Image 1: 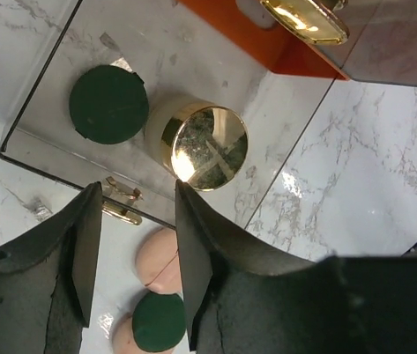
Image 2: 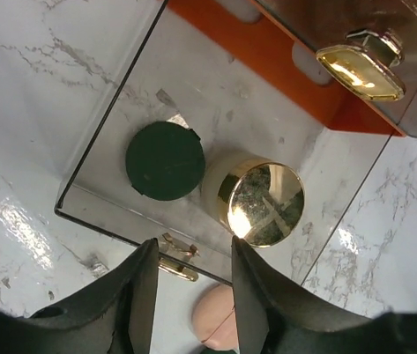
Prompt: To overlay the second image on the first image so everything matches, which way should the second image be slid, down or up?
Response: up

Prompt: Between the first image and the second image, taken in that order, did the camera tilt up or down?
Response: up

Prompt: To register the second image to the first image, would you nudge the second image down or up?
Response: up

